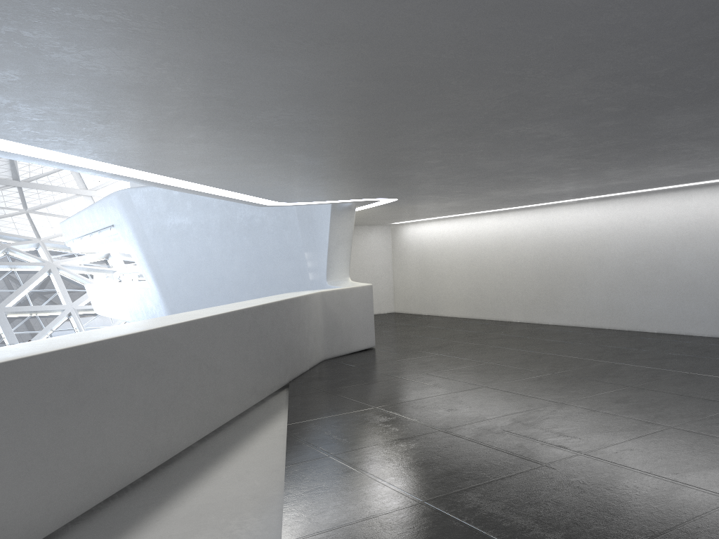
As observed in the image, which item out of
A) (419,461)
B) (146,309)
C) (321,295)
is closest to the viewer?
(419,461)

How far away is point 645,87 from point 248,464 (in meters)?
6.20

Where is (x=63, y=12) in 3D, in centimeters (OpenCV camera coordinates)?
(-167, -145, 352)

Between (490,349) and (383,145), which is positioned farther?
(490,349)

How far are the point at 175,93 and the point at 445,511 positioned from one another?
4.45 m

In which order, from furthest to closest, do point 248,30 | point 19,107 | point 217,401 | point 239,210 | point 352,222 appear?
1. point 239,210
2. point 352,222
3. point 217,401
4. point 19,107
5. point 248,30

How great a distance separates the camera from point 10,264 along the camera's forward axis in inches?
1869

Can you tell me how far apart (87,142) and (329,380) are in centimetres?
719

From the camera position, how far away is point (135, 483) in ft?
24.0

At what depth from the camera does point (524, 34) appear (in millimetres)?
4405

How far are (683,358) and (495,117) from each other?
8.77 m

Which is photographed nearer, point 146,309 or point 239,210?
point 239,210

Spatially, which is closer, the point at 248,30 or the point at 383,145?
the point at 248,30

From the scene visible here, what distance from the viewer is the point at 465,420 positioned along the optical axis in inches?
355

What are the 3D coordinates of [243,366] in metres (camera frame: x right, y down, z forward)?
(-1.91, 1.61, 10.32)

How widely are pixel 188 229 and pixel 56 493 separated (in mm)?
18568

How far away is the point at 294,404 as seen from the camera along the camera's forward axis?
1051 centimetres

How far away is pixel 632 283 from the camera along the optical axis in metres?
17.6

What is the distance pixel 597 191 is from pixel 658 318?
13.1ft

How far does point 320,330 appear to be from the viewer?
14899 millimetres

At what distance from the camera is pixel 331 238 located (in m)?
17.8

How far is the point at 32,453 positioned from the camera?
5602 millimetres

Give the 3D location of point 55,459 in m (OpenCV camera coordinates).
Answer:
(-2.87, 1.79, 5.88)
